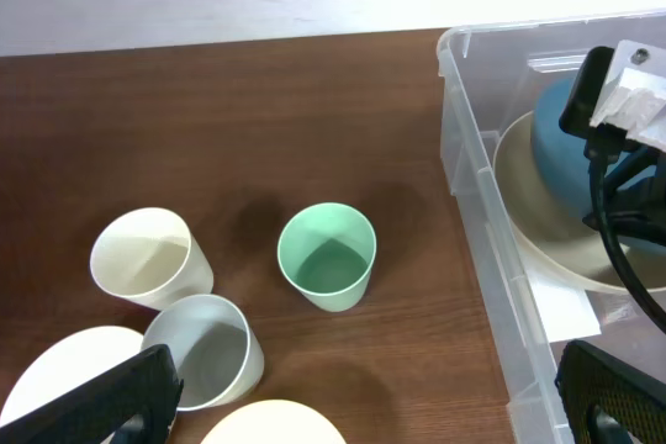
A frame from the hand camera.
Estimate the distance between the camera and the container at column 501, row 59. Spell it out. thirty-seven centimetres
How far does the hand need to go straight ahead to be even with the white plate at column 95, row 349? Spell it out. eighteen centimetres
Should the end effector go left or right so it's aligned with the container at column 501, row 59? right
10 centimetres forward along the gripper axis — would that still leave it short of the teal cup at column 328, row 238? yes
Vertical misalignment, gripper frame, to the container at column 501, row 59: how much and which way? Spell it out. five centimetres up
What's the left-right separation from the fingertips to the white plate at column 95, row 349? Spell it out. twenty-three centimetres left
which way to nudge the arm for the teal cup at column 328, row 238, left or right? left
